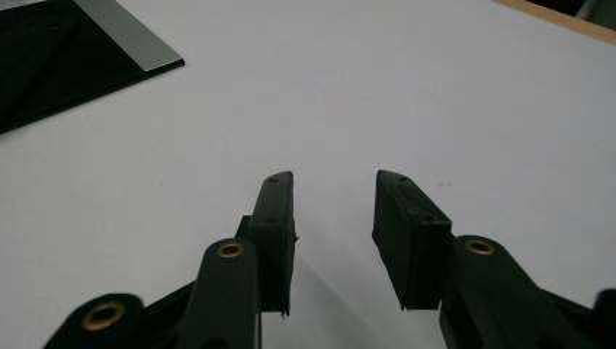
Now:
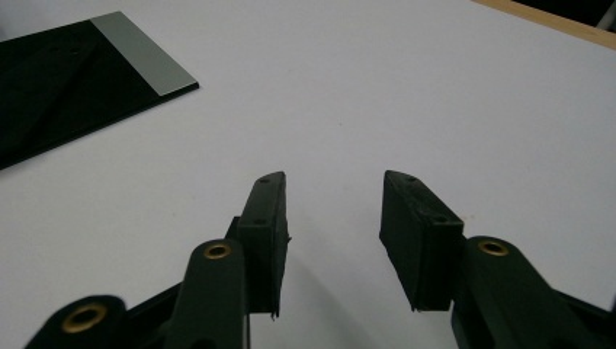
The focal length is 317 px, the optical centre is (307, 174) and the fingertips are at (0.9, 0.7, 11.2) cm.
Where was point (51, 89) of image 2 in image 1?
[31, 63]
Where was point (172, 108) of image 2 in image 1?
[158, 84]
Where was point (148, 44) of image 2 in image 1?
[132, 21]
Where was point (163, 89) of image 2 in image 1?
[148, 65]
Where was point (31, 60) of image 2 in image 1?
[8, 34]
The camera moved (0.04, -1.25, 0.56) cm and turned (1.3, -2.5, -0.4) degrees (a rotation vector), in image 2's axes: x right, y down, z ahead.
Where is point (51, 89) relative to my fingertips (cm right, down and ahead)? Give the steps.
Same point in image 1: (31, 63)
Lens distortion: small
With the camera's turn undone = (31, 63) rotated by (-1.3, 2.5, 0.4) degrees = (57, 73)
Shift in y = 73 - 89 = -16 px
Pixels from centre = 73 - 174 = -101 px
Depth = (focal length * move down - pixels from centre * move ahead) / shift = (317 * (-1.25) - (-101) * 0.56) / (-16) = (-396.25 - (-56.56)) / (-16) = -339.69 / (-16) = 21.2 cm
Right of the camera ≈ -17.3 cm
Down from the camera ≈ -5.7 cm
From the fingertips = (right, down, depth) - fingertips = (-17.3, -5.7, 21.2) - (0.9, 0.7, 11.2) = (-18.2, -6.4, 10.0) cm
Between the fingers? no
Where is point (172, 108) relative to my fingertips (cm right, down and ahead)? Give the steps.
Same point in image 1: (158, 84)
Lens distortion: small
With the camera's turn undone = (158, 84) rotated by (-1.3, 2.5, 0.4) degrees = (176, 92)
Shift in y = 92 - 108 = -16 px
Pixels from centre = 92 - 174 = -82 px
Depth = (focal length * move down - pixels from centre * move ahead) / shift = (317 * (-1.25) - (-82) * 0.56) / (-16) = (-396.25 - (-45.92)) / (-16) = -350.33 / (-16) = 21.9 cm
Right of the camera = (x - centre x) * depth / focal length = (172 - 307) * 21.9 / 317 = -9.3 cm
Down from the camera = (y - centre y) * depth / focal length = (108 - 174) * 21.9 / 317 = -4.6 cm
From the fingertips = (right, down, depth) - fingertips = (-9.3, -4.6, 21.9) - (0.9, 0.7, 11.2) = (-10.2, -5.3, 10.7) cm
Between the fingers? no
